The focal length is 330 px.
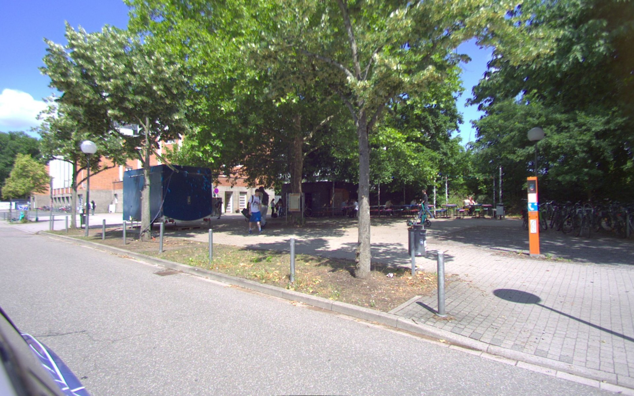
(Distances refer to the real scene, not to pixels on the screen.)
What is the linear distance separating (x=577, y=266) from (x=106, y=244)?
13007 mm

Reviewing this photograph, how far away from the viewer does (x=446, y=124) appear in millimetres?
24255

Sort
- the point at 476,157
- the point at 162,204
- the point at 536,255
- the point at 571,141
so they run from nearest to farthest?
the point at 536,255, the point at 162,204, the point at 571,141, the point at 476,157

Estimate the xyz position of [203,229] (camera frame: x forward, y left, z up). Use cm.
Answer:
(1606, 531, -154)

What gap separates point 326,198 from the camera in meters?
29.6

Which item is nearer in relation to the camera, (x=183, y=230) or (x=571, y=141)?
(x=183, y=230)

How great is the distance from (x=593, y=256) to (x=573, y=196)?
18.6 m

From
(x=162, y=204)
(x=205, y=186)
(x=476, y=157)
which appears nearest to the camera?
(x=162, y=204)

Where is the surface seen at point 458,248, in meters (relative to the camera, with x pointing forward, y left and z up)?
(8.34, -3.72, -1.29)

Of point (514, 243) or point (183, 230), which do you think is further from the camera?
point (183, 230)

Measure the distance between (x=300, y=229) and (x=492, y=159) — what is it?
19075mm

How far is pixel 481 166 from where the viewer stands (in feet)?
86.2

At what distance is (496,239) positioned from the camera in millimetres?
10121

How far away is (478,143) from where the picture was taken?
30.6m

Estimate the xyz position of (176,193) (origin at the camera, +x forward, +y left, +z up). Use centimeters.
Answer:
(1512, 623, 16)

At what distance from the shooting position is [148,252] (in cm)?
929

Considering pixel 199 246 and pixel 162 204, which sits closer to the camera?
pixel 199 246

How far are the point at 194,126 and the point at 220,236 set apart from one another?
4.18m

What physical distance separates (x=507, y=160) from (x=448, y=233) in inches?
628

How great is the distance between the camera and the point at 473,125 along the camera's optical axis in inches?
1215

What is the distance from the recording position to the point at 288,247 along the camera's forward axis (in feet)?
30.9

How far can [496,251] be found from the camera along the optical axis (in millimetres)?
7858

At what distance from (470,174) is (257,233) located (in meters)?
18.8
